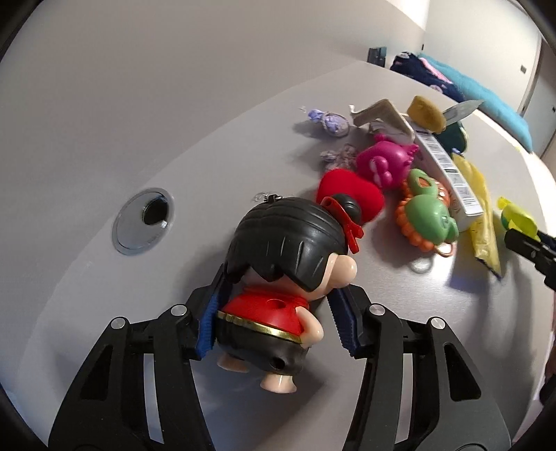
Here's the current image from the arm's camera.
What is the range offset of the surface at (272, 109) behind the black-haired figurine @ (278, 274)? 6.1 inches.
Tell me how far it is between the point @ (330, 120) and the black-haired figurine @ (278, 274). 7.0 inches.
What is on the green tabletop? The tabletop is pale grey or white, not green
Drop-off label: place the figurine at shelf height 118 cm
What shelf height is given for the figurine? 118 cm
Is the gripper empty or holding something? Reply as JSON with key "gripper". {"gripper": "holding something"}
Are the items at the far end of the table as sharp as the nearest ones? No, they're blurrier
